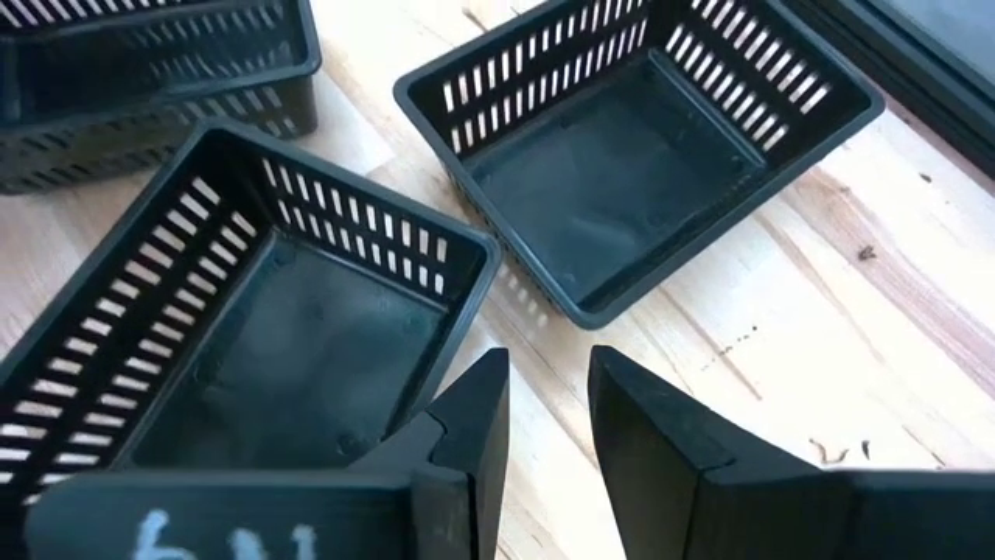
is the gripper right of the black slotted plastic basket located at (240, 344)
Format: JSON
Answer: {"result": true}
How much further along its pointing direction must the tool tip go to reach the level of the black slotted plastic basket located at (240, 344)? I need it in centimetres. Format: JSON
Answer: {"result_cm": 9.0}
